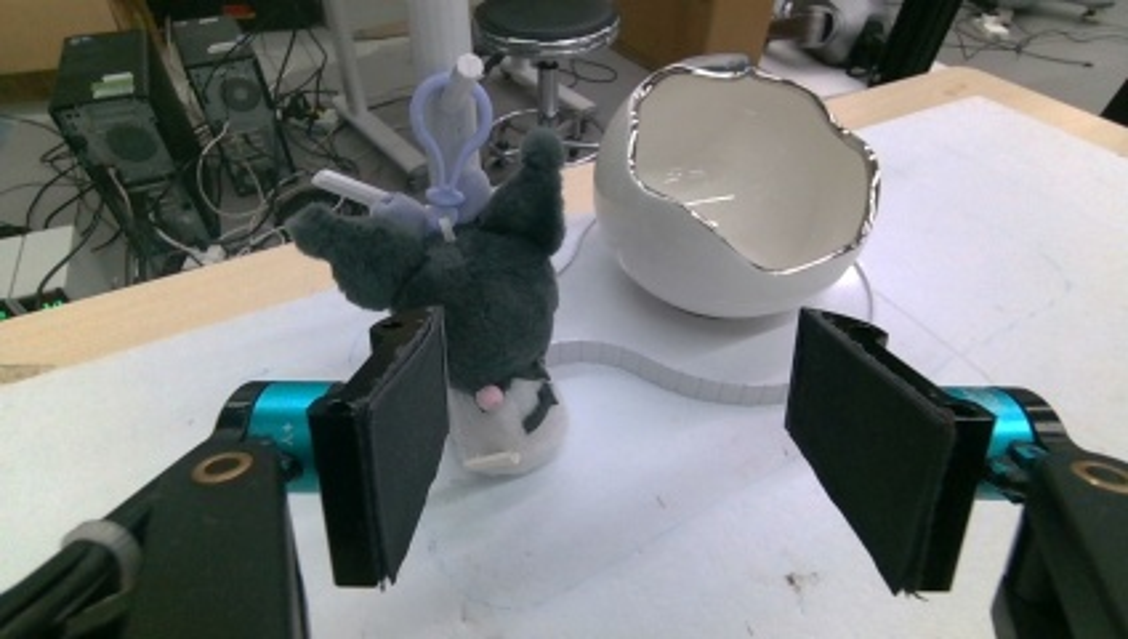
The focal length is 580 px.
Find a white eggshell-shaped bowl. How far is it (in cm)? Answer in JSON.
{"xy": [738, 179], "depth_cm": 32.2}
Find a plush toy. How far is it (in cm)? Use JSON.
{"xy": [480, 272], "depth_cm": 19.5}
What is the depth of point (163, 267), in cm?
124.0
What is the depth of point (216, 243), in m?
1.333
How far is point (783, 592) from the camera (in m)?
0.218
